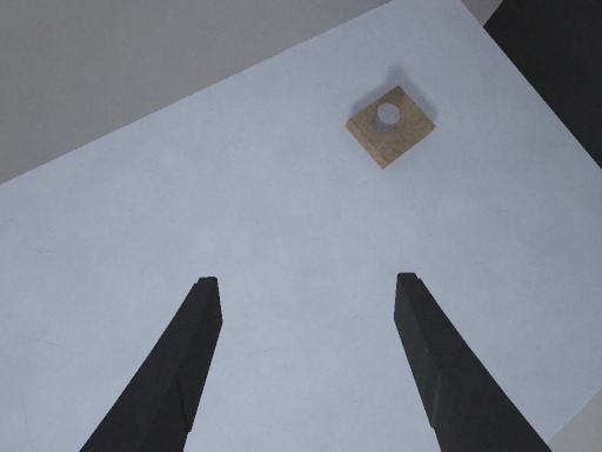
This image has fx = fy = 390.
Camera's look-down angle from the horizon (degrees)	72
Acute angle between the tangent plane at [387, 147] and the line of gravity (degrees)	90
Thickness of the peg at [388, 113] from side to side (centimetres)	2.6
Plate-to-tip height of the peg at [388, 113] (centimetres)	2.2
